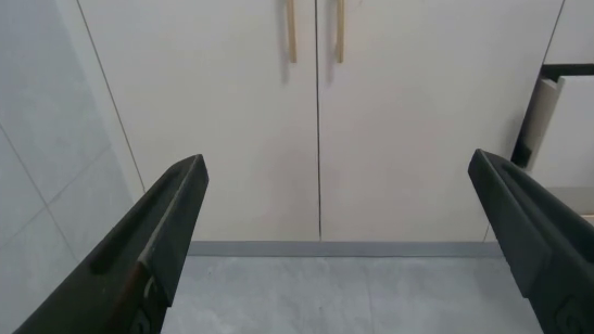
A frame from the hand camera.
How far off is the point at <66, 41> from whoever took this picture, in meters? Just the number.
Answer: 0.660
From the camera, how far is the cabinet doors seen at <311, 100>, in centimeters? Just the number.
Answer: 70.5
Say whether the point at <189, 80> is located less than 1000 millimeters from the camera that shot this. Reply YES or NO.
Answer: YES
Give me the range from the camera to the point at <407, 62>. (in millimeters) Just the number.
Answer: 648
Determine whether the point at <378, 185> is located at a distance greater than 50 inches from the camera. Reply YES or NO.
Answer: NO
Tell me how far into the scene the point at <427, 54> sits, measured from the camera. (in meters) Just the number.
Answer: 0.637
